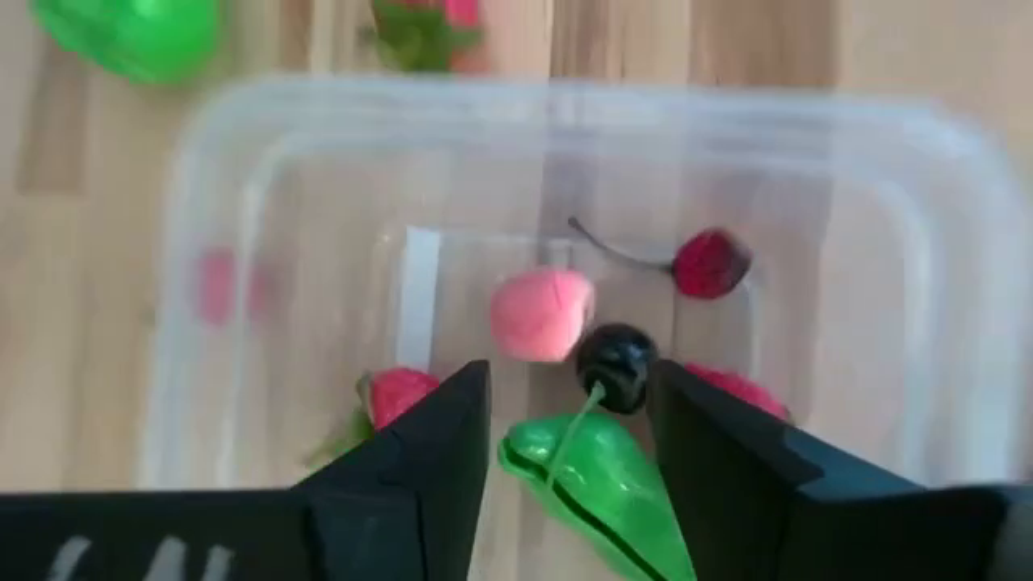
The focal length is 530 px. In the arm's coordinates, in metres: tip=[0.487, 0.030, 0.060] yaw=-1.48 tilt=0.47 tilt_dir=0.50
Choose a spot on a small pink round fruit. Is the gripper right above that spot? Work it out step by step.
Small pink round fruit: pixel (543, 300)
Where the gripper would land: (590, 365)
Offset right in the image ≈ -0.012 m
Offset up in the image ≈ 0.018 m
Image right, in the arm's axes = (cos(yaw), sin(yaw)) = (cos(-1.48), sin(-1.48)) = (0.091, -0.996)
Image up, in the arm's axes = (-sin(yaw), cos(yaw)) = (0.996, 0.091)
Move = offset right · image right + offset up · image up = -0.012 · (0.091, -0.996) + 0.018 · (0.996, 0.091) = (0.017, 0.014) m
New position = tip + move = (0.487, 0.030) + (0.017, 0.014) = (0.504, 0.044) m
Distance to move = √(0.017² + 0.014²) = 0.022 m
Lined up (within 0.02 m)? 0.022 ≥ 0.02, so no
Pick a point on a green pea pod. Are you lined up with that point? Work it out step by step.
Green pea pod: pixel (607, 499)
Where the gripper would land: (590, 365)
Offset right in the image ≈ 0.005 m
Offset up in the image ≈ -0.034 m
Image right, in the arm's axes = (cos(yaw), sin(yaw)) = (cos(-1.48), sin(-1.48)) = (0.091, -0.996)
Image up, in the arm's axes = (-sin(yaw), cos(yaw)) = (0.996, 0.091)
Move = offset right · image right + offset up · image up = 0.005 · (0.091, -0.996) + (-0.034) · (0.996, 0.091) = (-0.033, -0.008) m
New position = tip + move = (0.487, 0.030) + (-0.033, -0.008) = (0.454, 0.022) m
Distance to move = √((-0.033)² + (-0.008)²) = 0.034 m
Lined up (within 0.02 m)? 0.034 ≥ 0.02, so no
